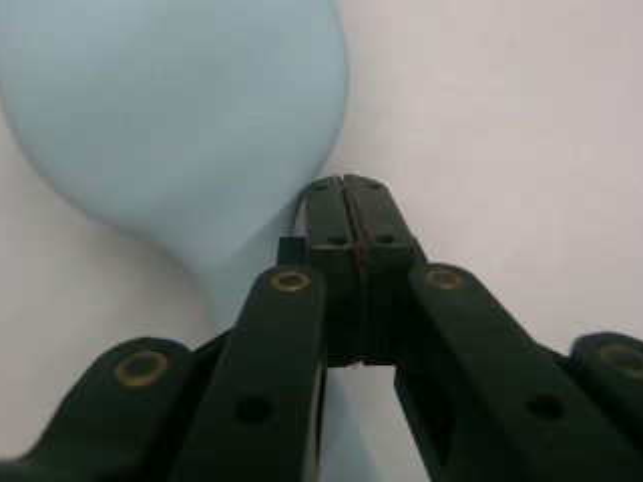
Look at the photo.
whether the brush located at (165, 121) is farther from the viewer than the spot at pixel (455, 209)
No
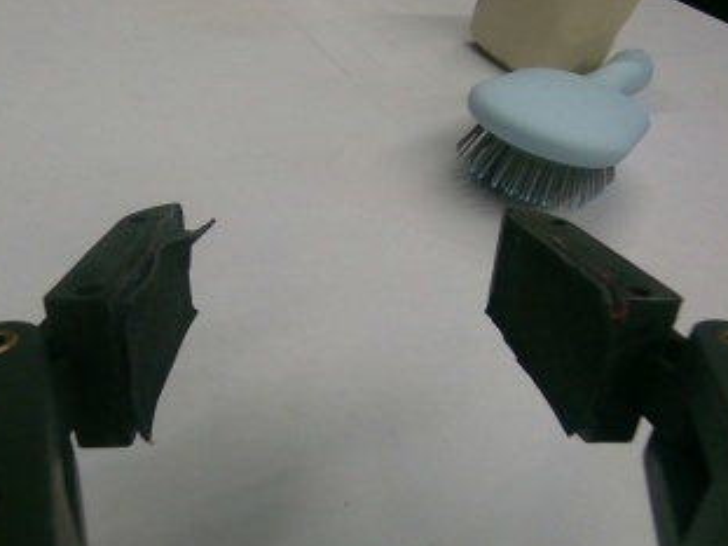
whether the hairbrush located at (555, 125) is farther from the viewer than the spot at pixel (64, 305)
Yes
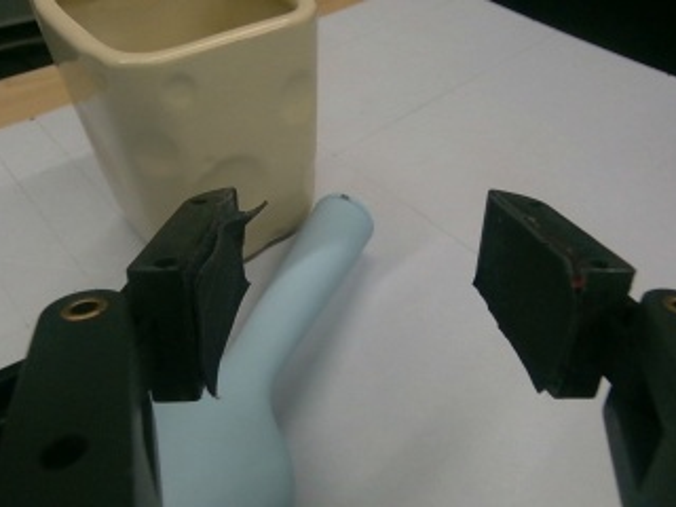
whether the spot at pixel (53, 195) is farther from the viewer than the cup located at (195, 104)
Yes
